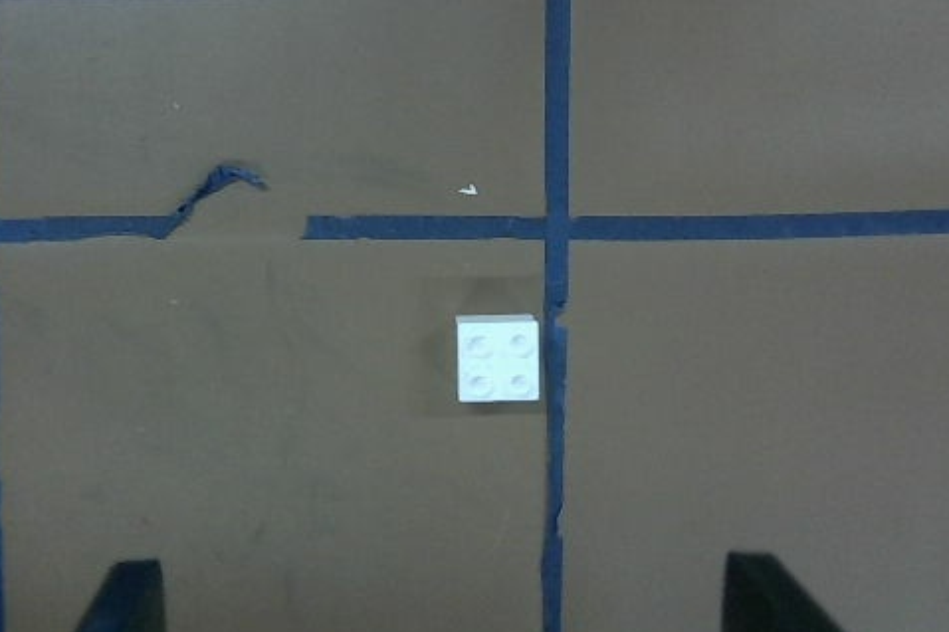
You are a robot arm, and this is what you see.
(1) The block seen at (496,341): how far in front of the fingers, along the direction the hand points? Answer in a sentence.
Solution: The block seen at (496,341) lies ahead of the gripper tips, along the gripper axis, by 20.3 cm.
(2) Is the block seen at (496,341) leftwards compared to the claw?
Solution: no
